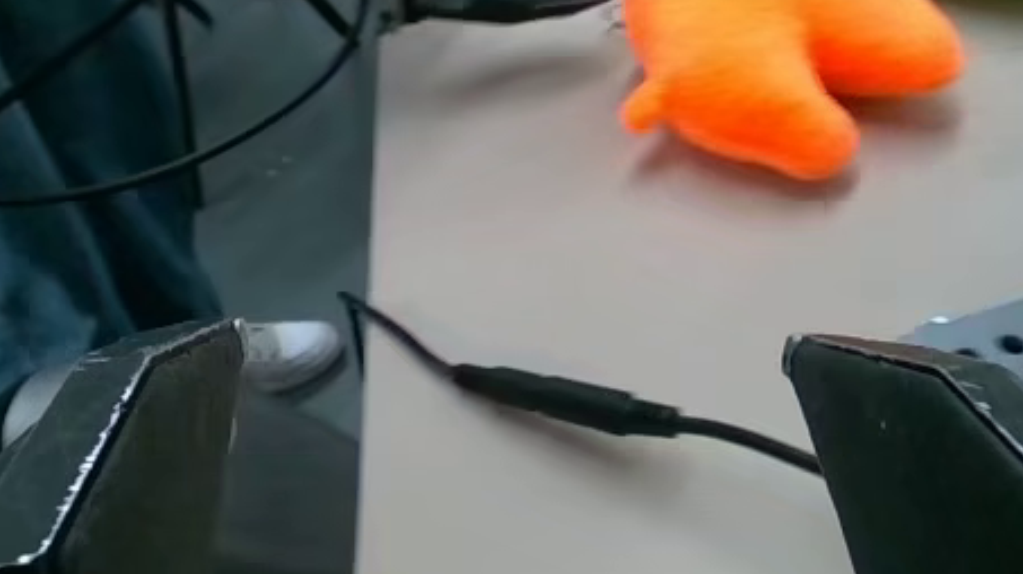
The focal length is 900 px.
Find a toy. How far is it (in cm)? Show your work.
Location: (757, 16)
Endpoints: (625, 2), (929, 89)
Size in pixels = √((929 - 625)² + (89 - 2)²) = 316 px
Actual size ≈ 10.3 cm
Distance from the camera = focal length × actual size / size in pixels = 900 × 10.3 / 316 = 29.3 cm
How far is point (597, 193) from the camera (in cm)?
30.2
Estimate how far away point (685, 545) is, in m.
0.21
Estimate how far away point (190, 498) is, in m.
0.08
